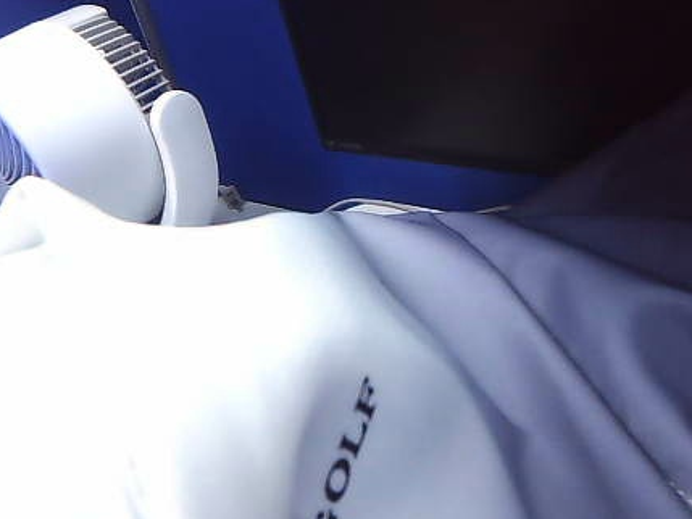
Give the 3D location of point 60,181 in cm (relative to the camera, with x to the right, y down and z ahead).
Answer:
(-22.9, -6.3, 57.9)

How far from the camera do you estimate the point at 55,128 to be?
0.585 m

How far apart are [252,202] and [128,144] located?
0.353 meters

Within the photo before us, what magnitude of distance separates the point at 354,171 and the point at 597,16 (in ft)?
1.453

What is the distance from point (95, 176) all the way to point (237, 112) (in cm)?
31.4

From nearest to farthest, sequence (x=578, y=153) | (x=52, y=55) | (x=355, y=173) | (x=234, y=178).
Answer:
(x=578, y=153), (x=52, y=55), (x=355, y=173), (x=234, y=178)

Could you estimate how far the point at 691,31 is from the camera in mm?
338

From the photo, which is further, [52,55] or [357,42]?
[52,55]

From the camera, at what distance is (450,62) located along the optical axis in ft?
1.423

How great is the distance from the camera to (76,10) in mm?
681

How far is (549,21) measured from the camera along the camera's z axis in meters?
0.377

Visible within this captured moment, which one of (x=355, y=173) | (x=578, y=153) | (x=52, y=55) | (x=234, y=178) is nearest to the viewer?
(x=578, y=153)

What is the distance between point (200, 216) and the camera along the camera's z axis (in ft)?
2.272

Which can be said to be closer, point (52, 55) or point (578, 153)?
point (578, 153)

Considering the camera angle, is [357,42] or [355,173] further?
[355,173]

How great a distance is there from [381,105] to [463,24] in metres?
0.097

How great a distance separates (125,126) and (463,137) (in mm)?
306

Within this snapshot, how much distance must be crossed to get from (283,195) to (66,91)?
35.6 cm

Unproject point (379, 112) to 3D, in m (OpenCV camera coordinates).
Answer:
(0.023, -0.100, 0.499)

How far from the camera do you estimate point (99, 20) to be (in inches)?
26.13

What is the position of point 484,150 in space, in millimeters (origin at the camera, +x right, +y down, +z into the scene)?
(87, -68, 463)

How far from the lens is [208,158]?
26.71 inches

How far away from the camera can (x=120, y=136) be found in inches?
24.21
